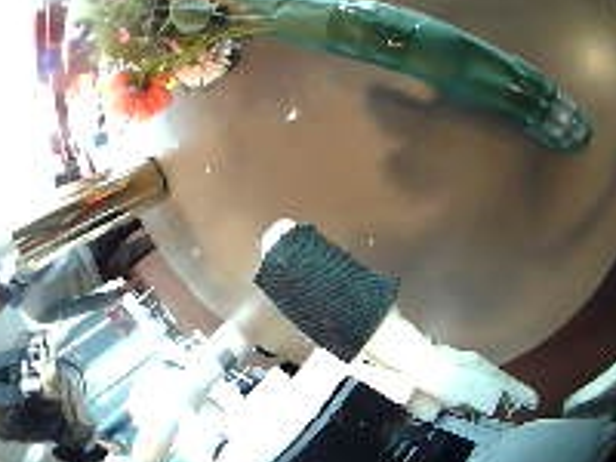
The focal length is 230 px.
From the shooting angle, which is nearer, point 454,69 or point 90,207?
point 454,69

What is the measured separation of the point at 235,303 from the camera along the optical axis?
0.456 m

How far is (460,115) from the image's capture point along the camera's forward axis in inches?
5.43

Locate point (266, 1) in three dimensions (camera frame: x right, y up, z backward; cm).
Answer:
(-2.0, 13.9, -9.8)

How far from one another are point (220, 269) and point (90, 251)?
1086 millimetres

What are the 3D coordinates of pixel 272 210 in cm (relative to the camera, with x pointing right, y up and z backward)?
(-4.1, 2.3, -27.1)

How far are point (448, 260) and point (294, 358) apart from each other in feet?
1.251

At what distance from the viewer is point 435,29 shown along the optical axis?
0.087 metres

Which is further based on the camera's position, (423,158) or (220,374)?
(220,374)

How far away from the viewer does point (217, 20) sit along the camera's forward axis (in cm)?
11.2

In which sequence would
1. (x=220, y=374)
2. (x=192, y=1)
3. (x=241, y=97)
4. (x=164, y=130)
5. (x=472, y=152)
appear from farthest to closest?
(x=220, y=374) → (x=164, y=130) → (x=241, y=97) → (x=472, y=152) → (x=192, y=1)

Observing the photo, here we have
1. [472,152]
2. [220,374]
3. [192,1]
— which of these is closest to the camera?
[192,1]

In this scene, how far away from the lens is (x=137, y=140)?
0.352 m

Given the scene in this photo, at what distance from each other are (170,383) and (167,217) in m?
0.379

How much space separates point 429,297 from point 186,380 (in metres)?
0.514

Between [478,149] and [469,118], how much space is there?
0.076 feet

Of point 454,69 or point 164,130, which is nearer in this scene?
point 454,69

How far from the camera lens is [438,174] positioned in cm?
16.8

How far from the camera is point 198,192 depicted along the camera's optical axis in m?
0.328

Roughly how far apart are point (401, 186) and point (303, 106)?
10.9 centimetres

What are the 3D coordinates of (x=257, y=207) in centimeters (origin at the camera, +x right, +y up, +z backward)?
(-6.2, 2.8, -28.2)

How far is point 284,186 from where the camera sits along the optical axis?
244 millimetres

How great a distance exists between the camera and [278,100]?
0.633 feet
